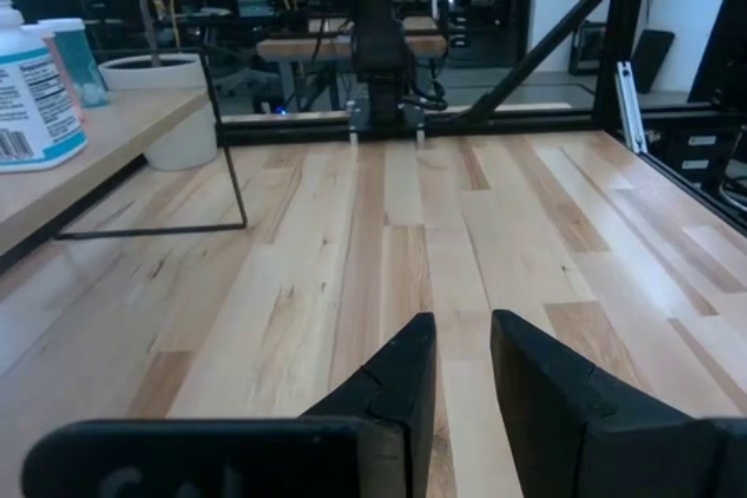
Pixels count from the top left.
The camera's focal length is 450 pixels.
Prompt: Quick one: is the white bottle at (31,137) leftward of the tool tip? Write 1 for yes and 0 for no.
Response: 1

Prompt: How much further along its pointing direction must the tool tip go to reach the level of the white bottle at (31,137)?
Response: ~5.6in

